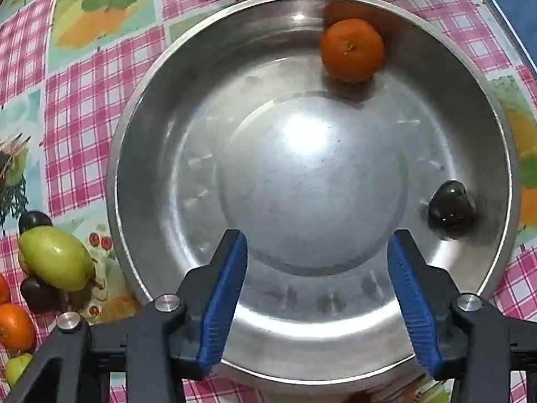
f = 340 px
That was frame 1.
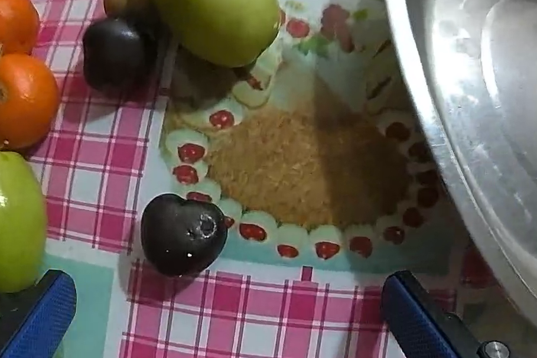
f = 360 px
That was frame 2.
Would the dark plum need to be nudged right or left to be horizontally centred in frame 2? right
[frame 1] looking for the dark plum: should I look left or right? right
